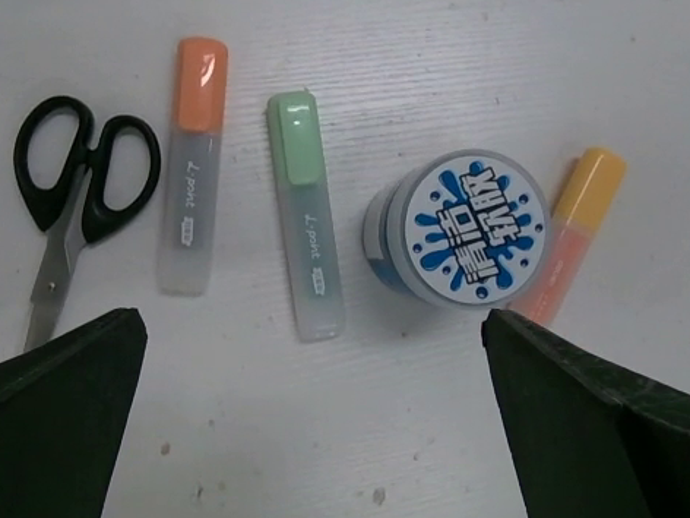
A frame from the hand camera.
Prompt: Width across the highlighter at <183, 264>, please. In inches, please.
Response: 0.9 in

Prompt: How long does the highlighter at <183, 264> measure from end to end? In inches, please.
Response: 4.7 in

